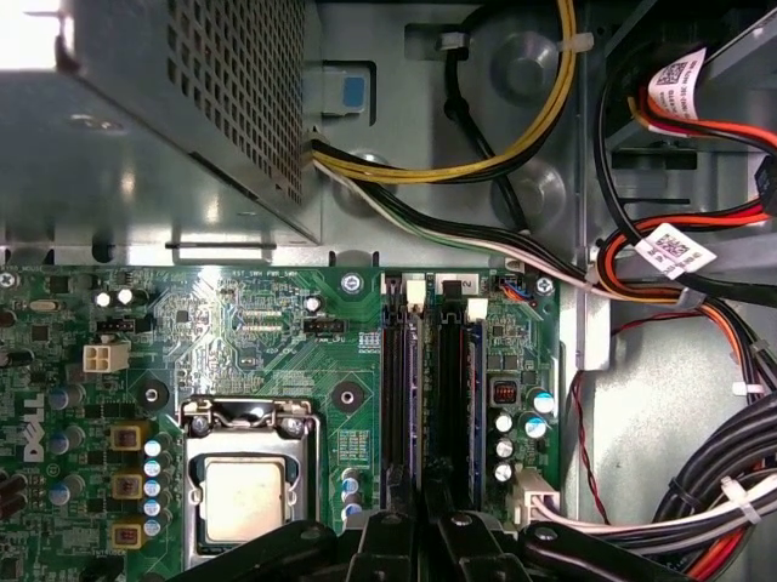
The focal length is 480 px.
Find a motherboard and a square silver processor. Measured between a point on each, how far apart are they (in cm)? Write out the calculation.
Motherboard: pixel (192, 409), depth ≈ 18.0 cm
Square silver processor: pixel (244, 488), depth ≈ 17.7 cm
Gap in the image plane ≈ 3.5 cm
Depth gap = 18.0 - 17.7 = 0.3 cm
Straight-line distance = √(gap in the image plane² + depth gap²) = √(3.5² + 0.3²) = 3.5 cm
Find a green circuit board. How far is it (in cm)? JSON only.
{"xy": [211, 330], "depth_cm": 18.3}
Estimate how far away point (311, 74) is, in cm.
16.9
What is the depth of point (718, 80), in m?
0.12
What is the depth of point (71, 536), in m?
0.18
